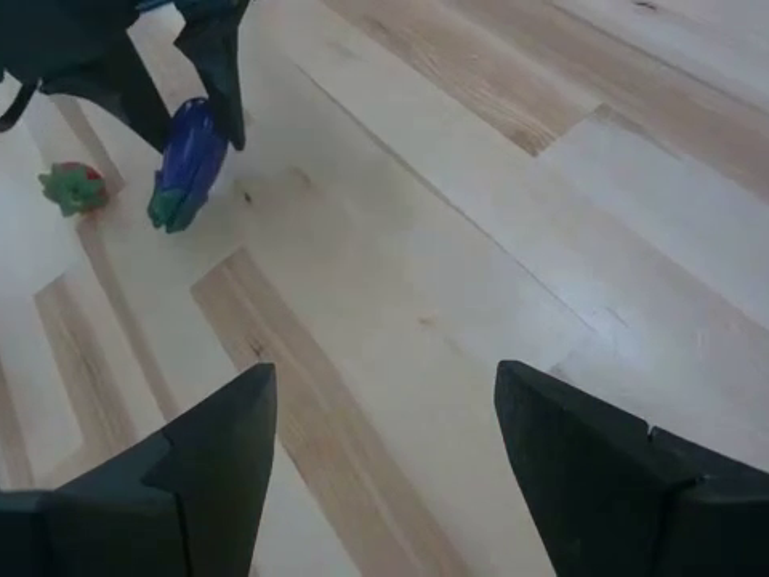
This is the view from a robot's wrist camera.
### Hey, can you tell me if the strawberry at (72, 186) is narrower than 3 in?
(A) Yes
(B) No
A

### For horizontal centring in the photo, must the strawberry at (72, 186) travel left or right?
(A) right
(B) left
A

